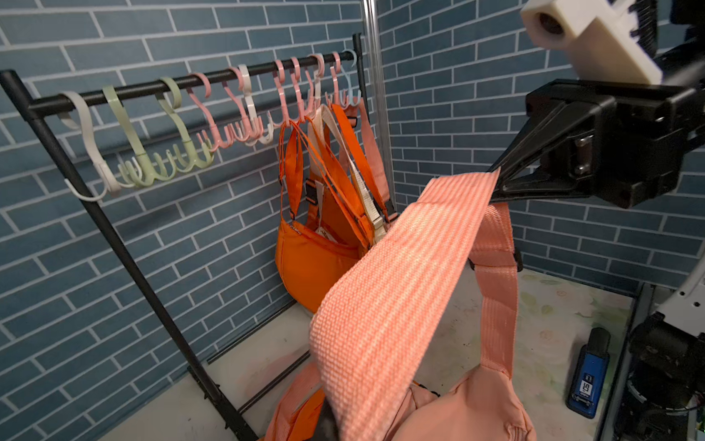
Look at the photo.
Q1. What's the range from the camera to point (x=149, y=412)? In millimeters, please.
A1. 573 mm, roughly.

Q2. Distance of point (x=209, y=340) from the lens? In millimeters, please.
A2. The depth is 740 mm.

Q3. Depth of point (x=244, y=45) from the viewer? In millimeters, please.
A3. Somewhere near 677 mm.

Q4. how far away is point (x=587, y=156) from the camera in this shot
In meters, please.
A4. Estimated at 0.197 m.

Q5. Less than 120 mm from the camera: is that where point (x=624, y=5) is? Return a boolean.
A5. false

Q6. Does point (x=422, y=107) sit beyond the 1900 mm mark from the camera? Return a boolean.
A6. false

